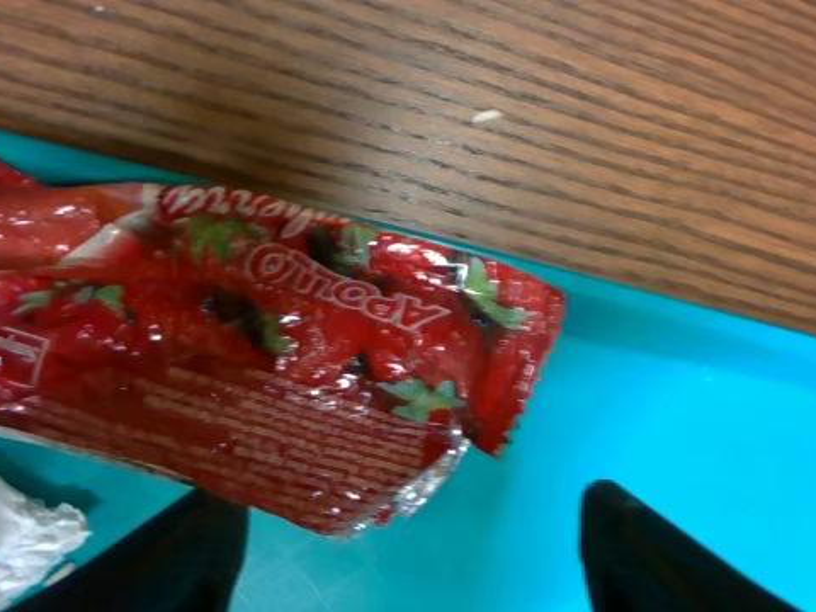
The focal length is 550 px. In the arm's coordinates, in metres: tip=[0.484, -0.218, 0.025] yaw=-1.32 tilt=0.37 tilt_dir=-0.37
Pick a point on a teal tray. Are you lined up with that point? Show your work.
Teal tray: at (776, 432)
Going straight down, the gripper lands at: (383, 439)
Error right in the picture ≈ 0.102 m
Error up in the picture ≈ -0.004 m
Picture right, in the arm's axes = (cos(yaw), sin(yaw)) = (cos(-1.32), sin(-1.32)) = (0.248, -0.969)
Picture up, in the arm's axes = (-sin(yaw), cos(yaw)) = (0.969, 0.248)
Move = error right × picture right + error up × picture up = 0.102 × (0.248, -0.969) + (-0.004) × (0.969, 0.248) = (0.021, -0.100) m
New position = tip + move = (0.484, -0.218) + (0.021, -0.100) = (0.505, -0.318) m
Length of the move = √(0.021² + (-0.100)²) = 0.102 m
Lined up (within 0.02 m)? 0.102 ≥ 0.02, so no
